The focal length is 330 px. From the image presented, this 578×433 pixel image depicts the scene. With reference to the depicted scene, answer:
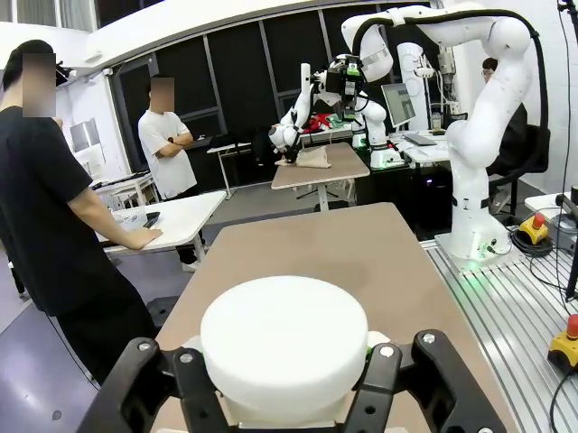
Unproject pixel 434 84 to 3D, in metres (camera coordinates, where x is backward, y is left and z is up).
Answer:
(-4.237, -2.187, 2.054)

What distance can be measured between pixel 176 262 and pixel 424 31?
114.13 inches

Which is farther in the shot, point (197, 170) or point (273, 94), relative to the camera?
point (197, 170)

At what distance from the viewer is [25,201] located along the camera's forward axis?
0.758m

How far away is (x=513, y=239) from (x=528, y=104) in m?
2.602

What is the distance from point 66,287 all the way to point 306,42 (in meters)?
4.493

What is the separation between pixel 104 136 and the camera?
469.0 centimetres

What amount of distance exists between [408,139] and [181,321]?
2.293 m

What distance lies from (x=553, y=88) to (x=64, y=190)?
134.12 inches

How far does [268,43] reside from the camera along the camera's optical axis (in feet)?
14.044

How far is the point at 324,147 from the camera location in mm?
2762

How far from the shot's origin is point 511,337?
1.857 feet

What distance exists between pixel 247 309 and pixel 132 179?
4071 millimetres

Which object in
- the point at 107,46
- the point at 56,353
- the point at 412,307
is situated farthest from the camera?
the point at 107,46

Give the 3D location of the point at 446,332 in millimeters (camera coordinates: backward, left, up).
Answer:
(-481, -265, -184)

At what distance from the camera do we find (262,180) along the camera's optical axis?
16.669 feet

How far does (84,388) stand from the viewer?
1.578 meters

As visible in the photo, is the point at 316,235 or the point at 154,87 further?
the point at 154,87

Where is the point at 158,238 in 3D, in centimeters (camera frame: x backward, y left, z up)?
(-118.3, 49.5, -6.3)

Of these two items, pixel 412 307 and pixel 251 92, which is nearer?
pixel 412 307

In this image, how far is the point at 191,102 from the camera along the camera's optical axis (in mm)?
4716

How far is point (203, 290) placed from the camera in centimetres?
76.6

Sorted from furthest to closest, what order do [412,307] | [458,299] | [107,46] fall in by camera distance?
[107,46], [458,299], [412,307]
